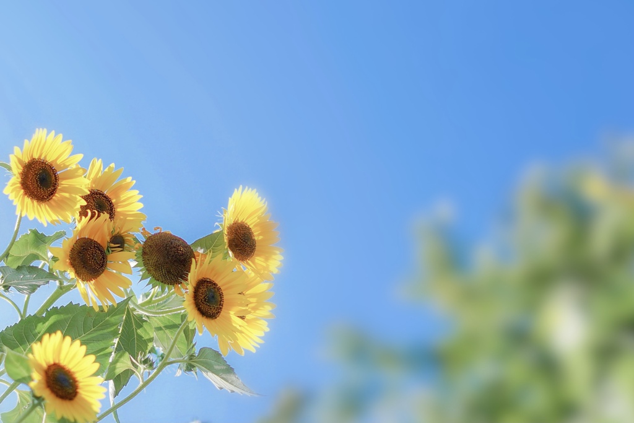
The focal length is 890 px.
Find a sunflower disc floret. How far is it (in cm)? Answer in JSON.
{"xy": [166, 257], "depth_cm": 112.7}
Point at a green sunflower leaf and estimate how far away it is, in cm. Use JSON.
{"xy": [218, 371], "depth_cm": 108.3}
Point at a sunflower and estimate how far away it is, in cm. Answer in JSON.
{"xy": [217, 300], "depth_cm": 111.6}
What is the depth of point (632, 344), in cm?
84.5
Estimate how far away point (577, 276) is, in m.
0.905
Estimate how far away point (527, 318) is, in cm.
95.0
